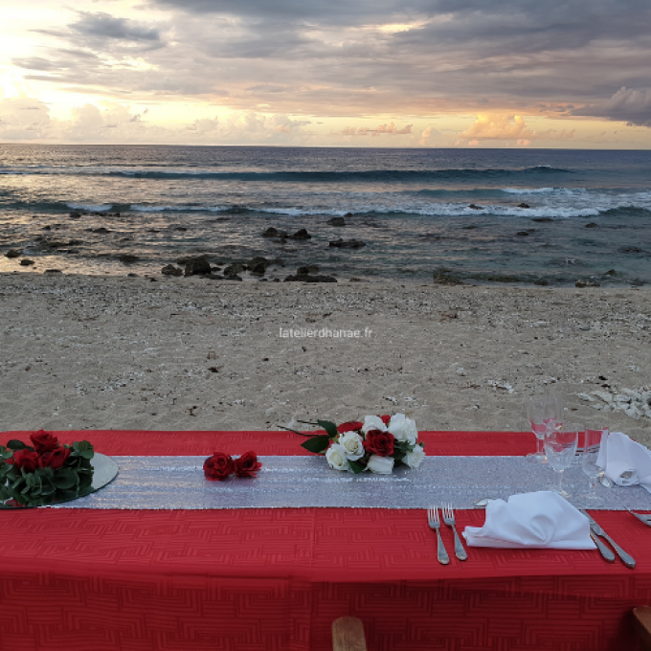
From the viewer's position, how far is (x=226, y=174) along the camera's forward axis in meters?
40.6

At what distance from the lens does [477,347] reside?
22.3ft

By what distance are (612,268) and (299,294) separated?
886cm

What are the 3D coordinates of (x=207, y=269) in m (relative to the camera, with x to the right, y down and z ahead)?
(-2.75, -1.30, 13.27)

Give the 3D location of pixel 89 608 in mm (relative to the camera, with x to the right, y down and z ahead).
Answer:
(-742, 890, 1797)

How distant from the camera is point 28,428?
15.7ft

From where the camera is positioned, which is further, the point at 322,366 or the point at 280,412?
the point at 322,366

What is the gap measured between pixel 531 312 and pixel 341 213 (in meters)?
16.6

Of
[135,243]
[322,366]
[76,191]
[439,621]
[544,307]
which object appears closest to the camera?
[439,621]

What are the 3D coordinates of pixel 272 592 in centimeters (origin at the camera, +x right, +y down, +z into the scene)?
(-16, 80, 171)

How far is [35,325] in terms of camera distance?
7.47 metres

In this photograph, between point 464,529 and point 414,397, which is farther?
point 414,397

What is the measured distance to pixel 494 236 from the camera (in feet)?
63.5

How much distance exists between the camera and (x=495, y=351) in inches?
261

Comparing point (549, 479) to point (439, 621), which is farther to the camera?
point (549, 479)

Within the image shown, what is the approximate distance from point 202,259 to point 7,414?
30.2 ft

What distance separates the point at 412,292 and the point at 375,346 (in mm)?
3854

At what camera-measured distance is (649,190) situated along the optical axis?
3700 centimetres

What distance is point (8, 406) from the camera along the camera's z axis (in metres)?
5.12

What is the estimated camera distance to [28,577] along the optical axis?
5.81 feet

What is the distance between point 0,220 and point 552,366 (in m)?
21.8

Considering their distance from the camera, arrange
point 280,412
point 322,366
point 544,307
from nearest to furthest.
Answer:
point 280,412, point 322,366, point 544,307

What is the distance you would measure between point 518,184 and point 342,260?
2786 centimetres
